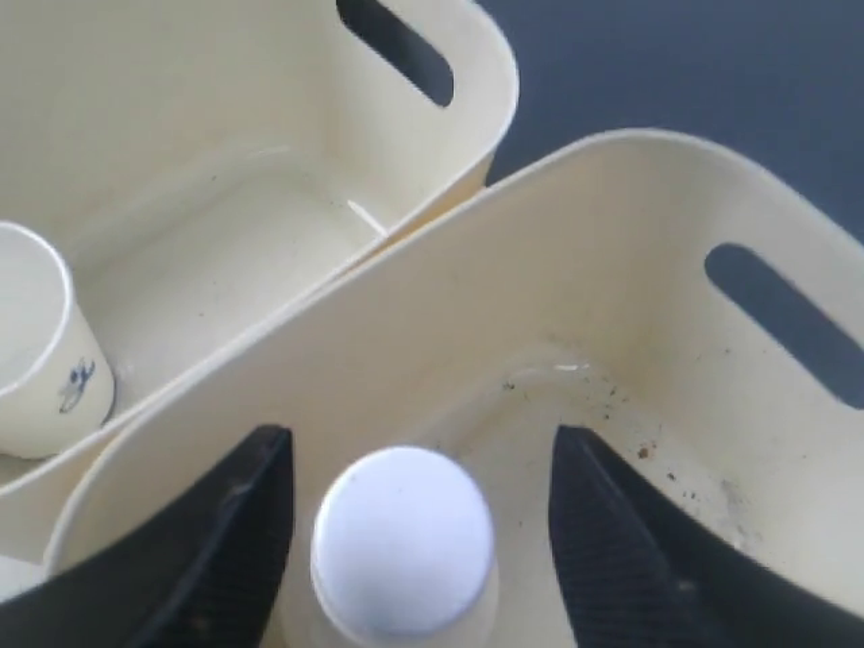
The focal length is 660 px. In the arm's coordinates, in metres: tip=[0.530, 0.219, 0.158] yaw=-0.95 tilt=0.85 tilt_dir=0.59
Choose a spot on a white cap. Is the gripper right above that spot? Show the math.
White cap: pixel (401, 540)
Spot straight below the gripper: (418, 506)
Offset right in the image ≈ -0.003 m
Offset up in the image ≈ -0.008 m
Image right, in the arm's axes = (cos(yaw), sin(yaw)) = (cos(-0.95), sin(-0.95)) = (0.582, -0.813)
Image up, in the arm's axes = (-sin(yaw), cos(yaw)) = (0.813, 0.582)
Move = offset right * image right + offset up * image up = -0.003 * (0.582, -0.813) + (-0.008) * (0.813, 0.582) = (-0.008, -0.002) m
Target = tip + move = (0.530, 0.219) + (-0.008, -0.002) = (0.522, 0.217) m
Length of the move = sqrt((-0.008)^2 + (-0.002)^2) = 0.008 m
Lined up (within 0.02 m)? 0.008 < 0.02, so yes
